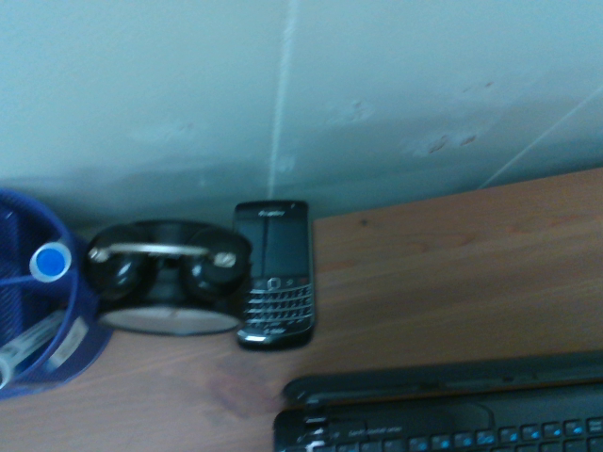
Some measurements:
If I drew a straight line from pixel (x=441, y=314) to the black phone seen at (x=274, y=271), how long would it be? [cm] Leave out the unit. 13.6
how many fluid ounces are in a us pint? 16 fluid ounces
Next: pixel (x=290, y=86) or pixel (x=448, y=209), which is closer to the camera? pixel (x=290, y=86)
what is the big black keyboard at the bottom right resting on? it's on a brown wooden desk.
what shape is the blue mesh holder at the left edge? it's round, like a cylinder.
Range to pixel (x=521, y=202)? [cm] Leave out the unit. 48.1
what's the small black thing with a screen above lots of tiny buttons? a blackberry phone
